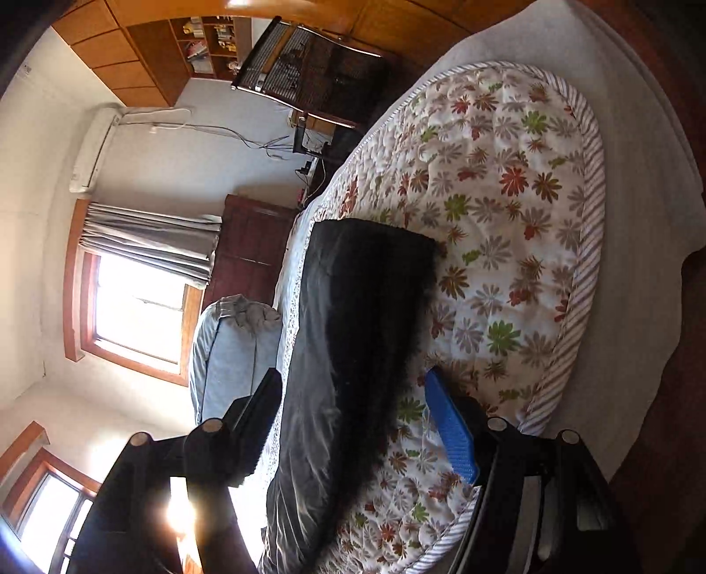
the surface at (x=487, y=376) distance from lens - 13 centimetres
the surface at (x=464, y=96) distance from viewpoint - 15 centimetres
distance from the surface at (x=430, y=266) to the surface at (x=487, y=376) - 8 centimetres
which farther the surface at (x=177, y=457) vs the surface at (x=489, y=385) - The surface at (x=489, y=385)
